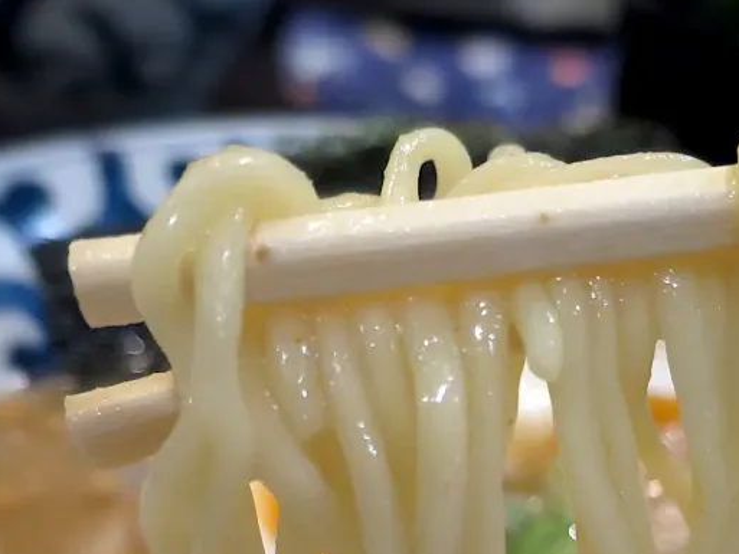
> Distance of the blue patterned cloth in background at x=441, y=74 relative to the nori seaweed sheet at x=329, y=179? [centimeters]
12.9 cm
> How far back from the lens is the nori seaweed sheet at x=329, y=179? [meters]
0.317 m
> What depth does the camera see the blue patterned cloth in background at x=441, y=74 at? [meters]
0.437 m
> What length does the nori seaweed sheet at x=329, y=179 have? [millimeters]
111 mm
